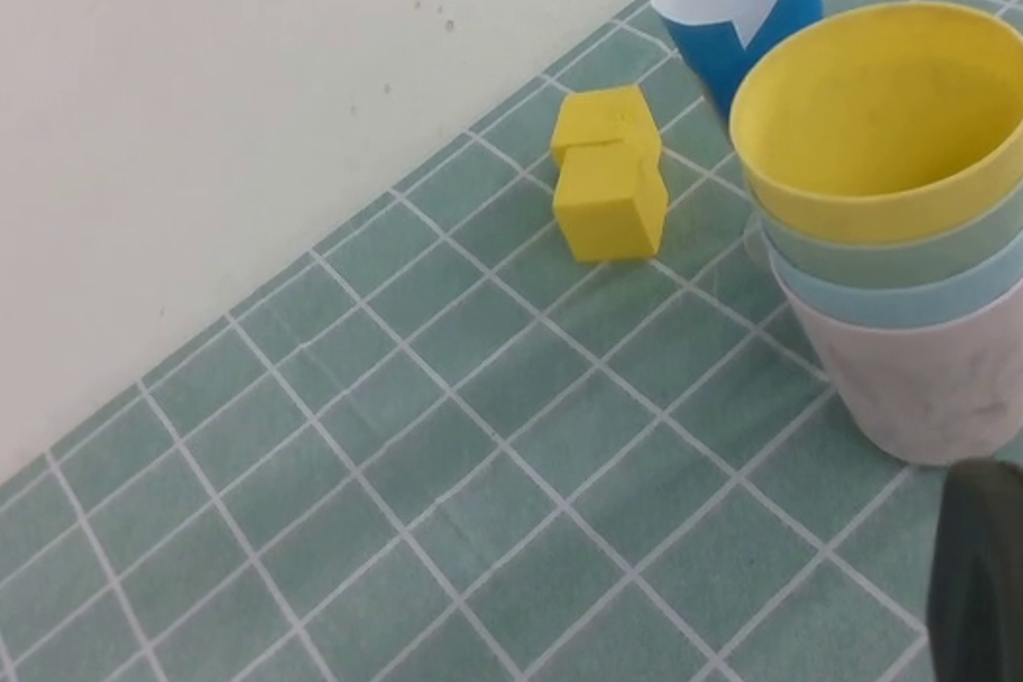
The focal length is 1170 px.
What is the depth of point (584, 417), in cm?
45.0
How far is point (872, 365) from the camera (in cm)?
33.9
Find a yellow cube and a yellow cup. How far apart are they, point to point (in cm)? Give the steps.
Yellow cube: at (611, 200), depth ~ 47.7 cm
Yellow cup: at (888, 123), depth ~ 35.7 cm
Offset across the image ~ 8.3 cm
Depth offset = 47.7 - 35.7 = 12.0 cm
Distance = sqrt(offset across the image**2 + depth offset**2) = sqrt(8.3**2 + 12.0**2) = 14.6 cm
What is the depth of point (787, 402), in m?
0.42
